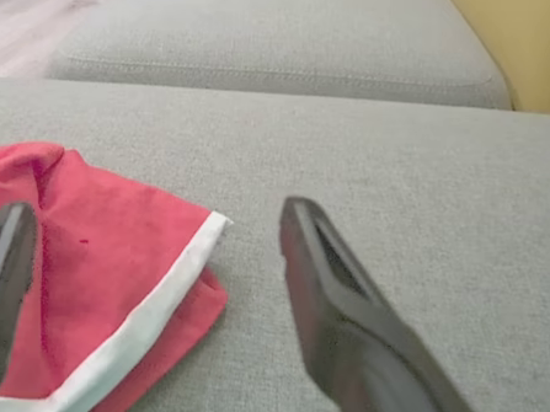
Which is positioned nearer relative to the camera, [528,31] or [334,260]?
[334,260]

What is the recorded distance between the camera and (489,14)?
3.007 feet

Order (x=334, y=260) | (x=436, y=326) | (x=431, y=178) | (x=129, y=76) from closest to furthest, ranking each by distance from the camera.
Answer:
(x=334, y=260)
(x=436, y=326)
(x=431, y=178)
(x=129, y=76)

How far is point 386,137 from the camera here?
17.79 inches

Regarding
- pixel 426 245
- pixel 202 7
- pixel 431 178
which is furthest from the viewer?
pixel 202 7

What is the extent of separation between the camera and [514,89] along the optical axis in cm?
77.2

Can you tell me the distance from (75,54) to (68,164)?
1.647ft

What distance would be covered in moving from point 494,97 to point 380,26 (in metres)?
0.158

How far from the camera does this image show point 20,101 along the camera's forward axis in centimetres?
47.4

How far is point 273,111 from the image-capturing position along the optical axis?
488 millimetres

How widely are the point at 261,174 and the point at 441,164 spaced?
11.7 centimetres

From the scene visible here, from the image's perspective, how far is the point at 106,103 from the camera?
0.479m

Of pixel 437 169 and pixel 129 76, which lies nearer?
pixel 437 169

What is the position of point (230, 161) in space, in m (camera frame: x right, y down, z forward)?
(-0.029, -0.029, 0.397)

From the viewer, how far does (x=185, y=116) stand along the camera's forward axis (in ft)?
1.519

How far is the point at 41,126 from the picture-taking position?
42.6 centimetres

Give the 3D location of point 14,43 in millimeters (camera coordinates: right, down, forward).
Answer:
(-811, -510, 1767)

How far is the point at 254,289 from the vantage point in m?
0.300

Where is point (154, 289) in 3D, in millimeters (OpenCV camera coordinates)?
(-49, 34, 243)

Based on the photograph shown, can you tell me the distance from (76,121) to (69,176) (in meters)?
0.191

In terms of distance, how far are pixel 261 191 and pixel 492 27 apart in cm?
64.8

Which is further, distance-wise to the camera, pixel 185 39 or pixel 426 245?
pixel 185 39
